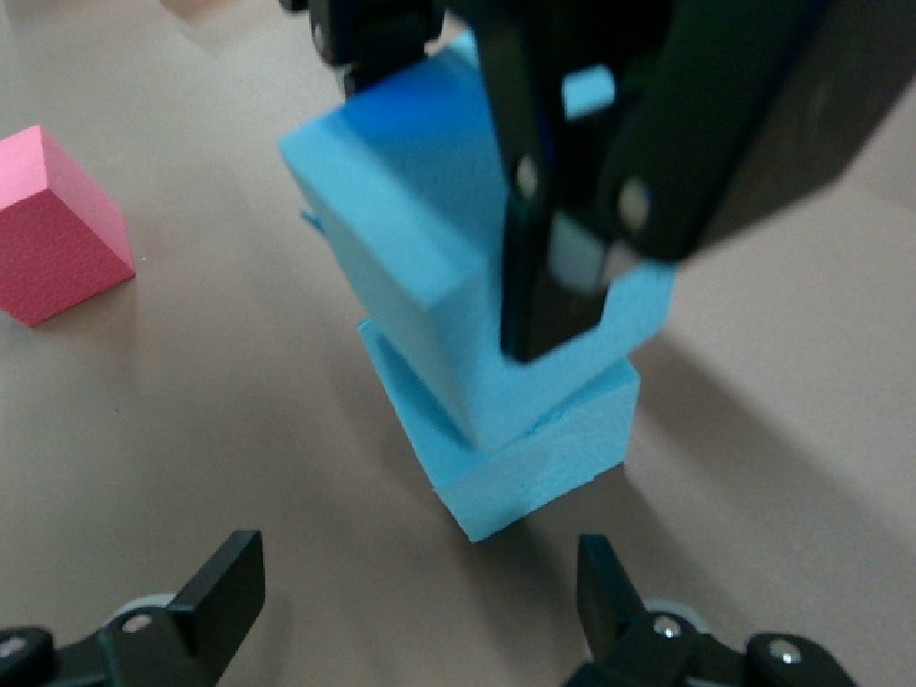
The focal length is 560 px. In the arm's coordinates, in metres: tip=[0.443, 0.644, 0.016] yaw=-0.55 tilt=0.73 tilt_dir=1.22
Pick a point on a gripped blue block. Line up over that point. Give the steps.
Gripped blue block: at (398, 178)
Spot straight below the gripper: (441, 565)
Offset right in the image ~ 0.016 m (measured parallel to the ground, though from here the point appears left of the landing spot)
Offset up in the image ~ 0.044 m
Image right, in the arm's axes = (cos(yaw), sin(yaw)) = (cos(-0.55), sin(-0.55)) = (0.853, -0.523)
Image up, in the arm's axes = (-sin(yaw), cos(yaw)) = (0.523, 0.853)
Move = offset right * image right + offset up * image up = 0.016 * (0.853, -0.523) + 0.044 * (0.523, 0.853) = (0.037, 0.029) m
Goal = tip + move = (0.443, 0.644) + (0.037, 0.029) = (0.480, 0.673) m
Length of the move = sqrt(0.037**2 + 0.029**2) = 0.047 m
Already lined up (within 0.02 m)? 0.047 >= 0.02, so no
